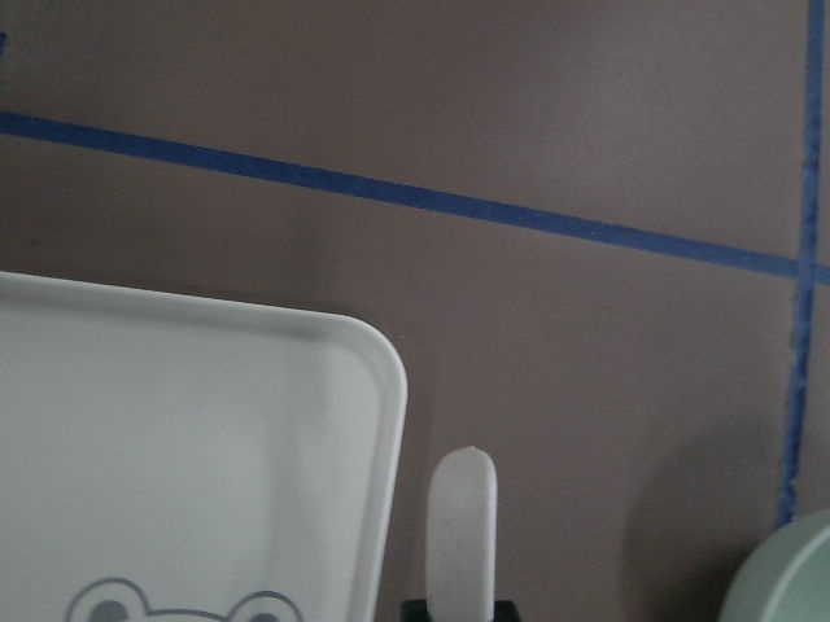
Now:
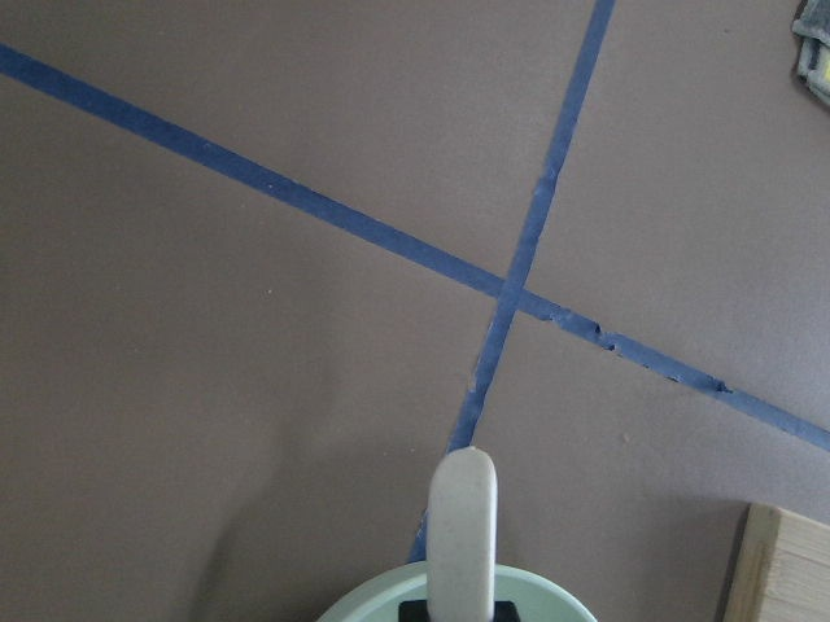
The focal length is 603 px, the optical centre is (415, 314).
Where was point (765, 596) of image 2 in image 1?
out of view
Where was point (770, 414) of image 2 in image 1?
out of view
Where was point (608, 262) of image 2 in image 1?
out of view
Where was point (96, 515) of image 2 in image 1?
[613, 511]
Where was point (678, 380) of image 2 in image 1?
out of view
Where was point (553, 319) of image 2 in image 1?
out of view
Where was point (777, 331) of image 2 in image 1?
out of view
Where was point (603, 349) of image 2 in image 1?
out of view
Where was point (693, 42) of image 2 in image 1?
out of view
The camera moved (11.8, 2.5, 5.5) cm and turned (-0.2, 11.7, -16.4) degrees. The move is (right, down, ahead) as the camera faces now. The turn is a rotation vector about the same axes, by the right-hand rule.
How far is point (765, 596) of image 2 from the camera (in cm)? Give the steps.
Same point in image 1: out of view, so can't triangulate
Depth by eye: about 28.8 cm
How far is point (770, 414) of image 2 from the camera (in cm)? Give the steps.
Same point in image 1: out of view, so can't triangulate
Depth by eye: about 31.9 cm
